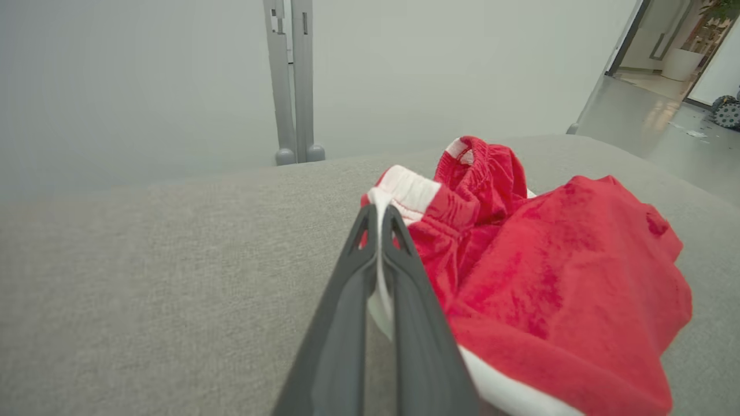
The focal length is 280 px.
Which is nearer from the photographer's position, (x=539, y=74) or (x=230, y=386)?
(x=230, y=386)

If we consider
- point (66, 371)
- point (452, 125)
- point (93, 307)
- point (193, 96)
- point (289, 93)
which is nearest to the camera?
point (66, 371)

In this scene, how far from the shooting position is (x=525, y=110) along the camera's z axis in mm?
832

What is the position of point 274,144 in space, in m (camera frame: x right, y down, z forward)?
(-0.201, -0.116, 0.596)

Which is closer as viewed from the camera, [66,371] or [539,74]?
[66,371]

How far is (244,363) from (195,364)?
25mm

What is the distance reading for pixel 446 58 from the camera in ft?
2.08

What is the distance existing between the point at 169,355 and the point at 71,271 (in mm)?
107

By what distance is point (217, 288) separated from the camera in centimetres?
18.5

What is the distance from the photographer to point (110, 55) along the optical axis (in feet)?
1.34

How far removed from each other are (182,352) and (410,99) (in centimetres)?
63.3

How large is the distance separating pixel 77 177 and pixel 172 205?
41.3 centimetres

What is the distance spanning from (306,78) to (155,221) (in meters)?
0.41

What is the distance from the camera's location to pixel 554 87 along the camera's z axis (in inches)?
32.50

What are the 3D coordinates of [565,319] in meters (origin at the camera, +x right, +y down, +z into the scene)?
(0.094, 0.057, 0.132)

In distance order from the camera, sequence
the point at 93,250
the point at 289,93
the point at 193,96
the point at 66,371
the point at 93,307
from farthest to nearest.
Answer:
the point at 289,93, the point at 193,96, the point at 93,250, the point at 93,307, the point at 66,371

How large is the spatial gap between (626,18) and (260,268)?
3.800 feet

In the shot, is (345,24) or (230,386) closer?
(230,386)

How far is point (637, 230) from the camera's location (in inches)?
7.31

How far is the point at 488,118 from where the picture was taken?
791 millimetres

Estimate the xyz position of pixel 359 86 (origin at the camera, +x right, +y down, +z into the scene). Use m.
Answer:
(-0.020, -0.239, 0.597)

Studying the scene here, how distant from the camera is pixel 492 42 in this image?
2.147 ft

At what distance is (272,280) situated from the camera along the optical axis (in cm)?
19.4
